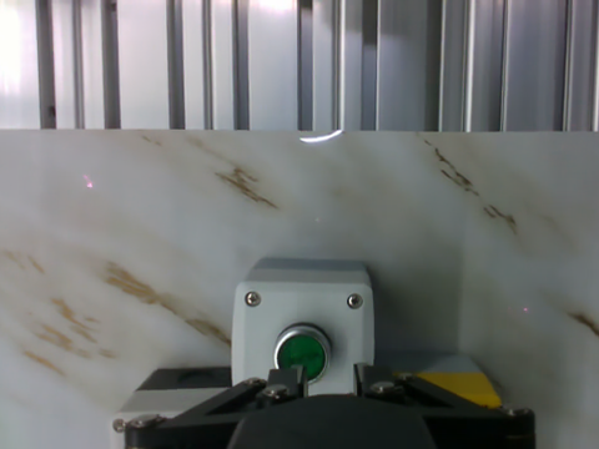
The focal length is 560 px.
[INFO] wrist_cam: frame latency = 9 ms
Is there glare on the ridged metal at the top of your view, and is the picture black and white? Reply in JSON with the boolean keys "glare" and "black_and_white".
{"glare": true, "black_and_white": false}
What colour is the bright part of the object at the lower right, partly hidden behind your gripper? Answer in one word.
Yellow
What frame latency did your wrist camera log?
My wrist camera logged a frame latency of 9 ms.
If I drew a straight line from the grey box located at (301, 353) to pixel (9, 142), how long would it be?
234 millimeters.
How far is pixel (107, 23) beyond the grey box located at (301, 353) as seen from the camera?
81 millimeters.
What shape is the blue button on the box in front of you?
The button is round, but it's green rather than blue.
